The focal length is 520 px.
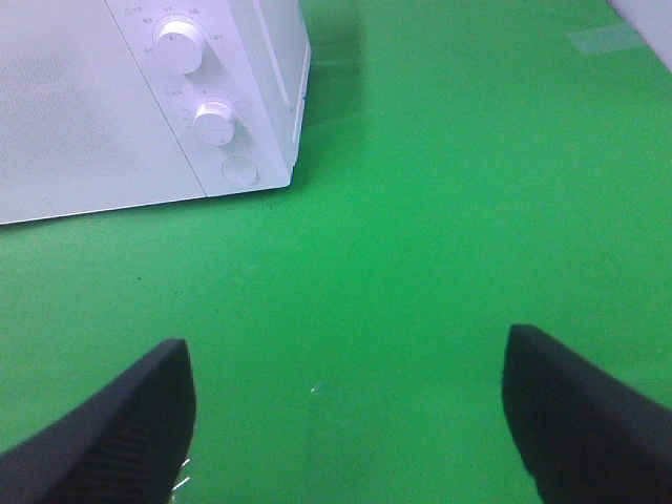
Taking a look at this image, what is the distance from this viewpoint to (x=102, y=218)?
567 mm

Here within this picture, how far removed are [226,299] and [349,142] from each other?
0.235m

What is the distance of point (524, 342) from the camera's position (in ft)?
0.395

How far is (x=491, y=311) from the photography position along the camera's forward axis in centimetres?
40.5

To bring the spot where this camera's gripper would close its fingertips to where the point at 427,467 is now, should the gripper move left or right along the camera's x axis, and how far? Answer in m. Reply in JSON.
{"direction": "right", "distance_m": 0.057}

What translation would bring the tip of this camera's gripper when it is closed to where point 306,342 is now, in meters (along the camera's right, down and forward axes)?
(-0.024, 0.055, 0.292)

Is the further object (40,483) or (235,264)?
(235,264)

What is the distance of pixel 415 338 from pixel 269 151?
0.226 meters

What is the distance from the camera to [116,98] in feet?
1.525

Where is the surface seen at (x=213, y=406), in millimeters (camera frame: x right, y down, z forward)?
(-91, 129, 391)

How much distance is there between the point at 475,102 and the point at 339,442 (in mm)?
415

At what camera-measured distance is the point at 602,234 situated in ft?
1.451

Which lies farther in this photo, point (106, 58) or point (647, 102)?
point (647, 102)

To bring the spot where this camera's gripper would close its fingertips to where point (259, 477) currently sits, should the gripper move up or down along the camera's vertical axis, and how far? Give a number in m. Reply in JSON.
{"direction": "down", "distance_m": 0.130}

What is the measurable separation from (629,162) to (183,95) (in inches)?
16.28

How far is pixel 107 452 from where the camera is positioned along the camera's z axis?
0.078 metres

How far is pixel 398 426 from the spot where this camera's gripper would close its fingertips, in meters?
0.255

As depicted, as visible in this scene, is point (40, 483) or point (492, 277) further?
point (492, 277)

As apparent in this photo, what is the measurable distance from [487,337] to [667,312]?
0.128 m

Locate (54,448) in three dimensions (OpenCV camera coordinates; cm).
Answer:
(-3.8, 2.9, 7.1)

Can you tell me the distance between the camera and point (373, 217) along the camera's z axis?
1.638 ft

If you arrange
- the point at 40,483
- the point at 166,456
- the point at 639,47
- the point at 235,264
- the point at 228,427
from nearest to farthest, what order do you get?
the point at 40,483, the point at 166,456, the point at 228,427, the point at 235,264, the point at 639,47

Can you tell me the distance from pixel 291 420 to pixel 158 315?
164 millimetres

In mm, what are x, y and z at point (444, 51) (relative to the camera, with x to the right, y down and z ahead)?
(141, -236, 691)

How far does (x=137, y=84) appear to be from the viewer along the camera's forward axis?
454mm

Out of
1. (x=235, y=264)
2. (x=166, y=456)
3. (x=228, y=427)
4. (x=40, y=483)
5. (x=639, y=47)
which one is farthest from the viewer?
(x=639, y=47)

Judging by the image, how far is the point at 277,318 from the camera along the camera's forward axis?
434mm
